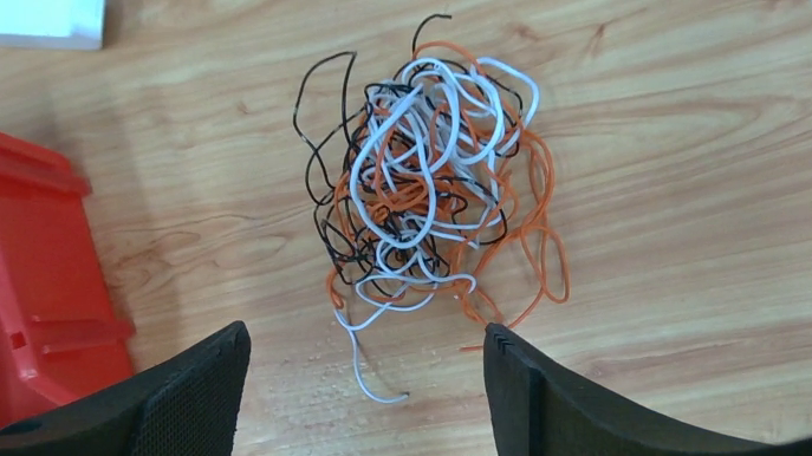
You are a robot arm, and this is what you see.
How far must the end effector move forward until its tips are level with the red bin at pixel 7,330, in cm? ~3.7 centimeters
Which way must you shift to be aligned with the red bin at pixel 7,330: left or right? left
